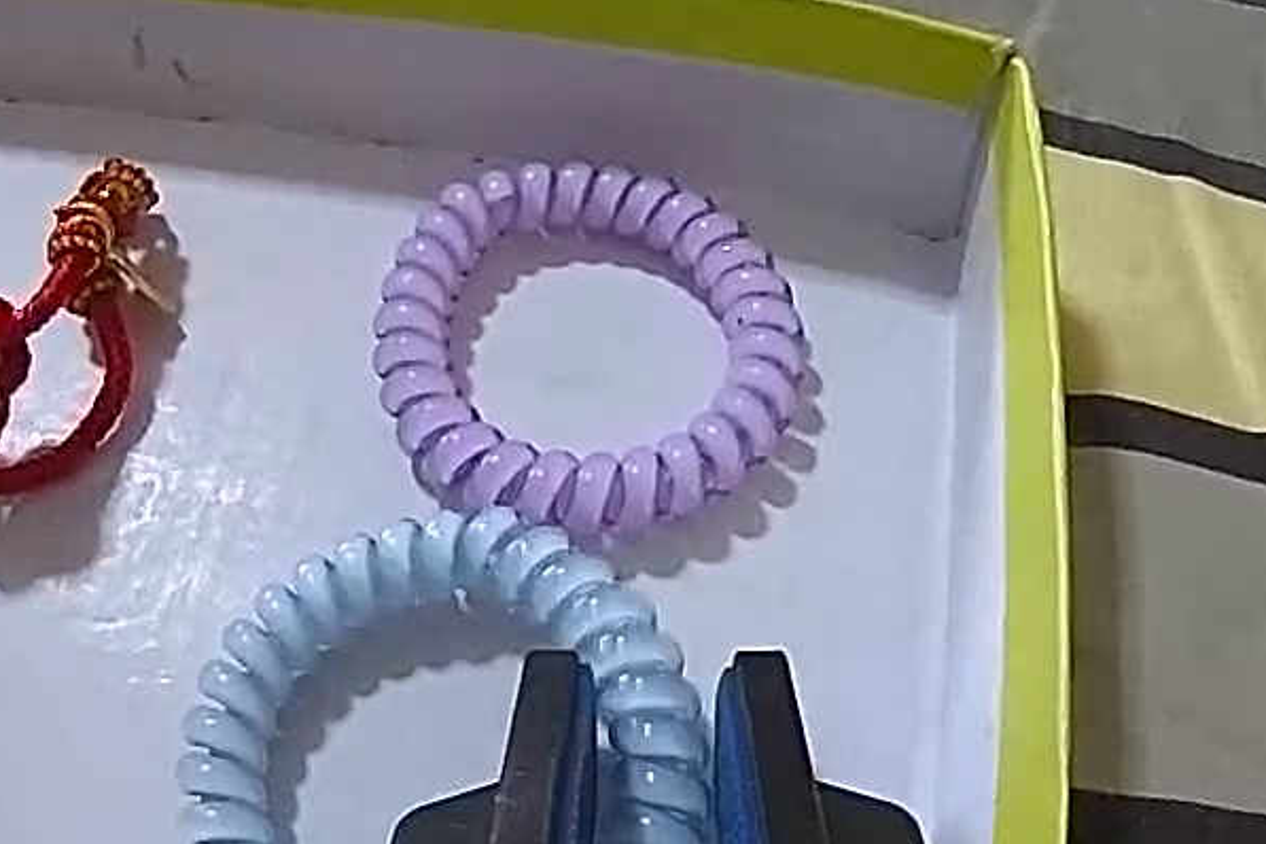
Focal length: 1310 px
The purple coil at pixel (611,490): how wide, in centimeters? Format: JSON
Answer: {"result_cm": 5.1}
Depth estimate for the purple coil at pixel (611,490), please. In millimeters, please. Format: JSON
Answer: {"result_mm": 143}
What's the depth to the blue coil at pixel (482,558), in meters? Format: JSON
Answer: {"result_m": 0.135}
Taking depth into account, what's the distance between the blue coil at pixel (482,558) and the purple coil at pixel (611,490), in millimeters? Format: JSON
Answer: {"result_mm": 17}
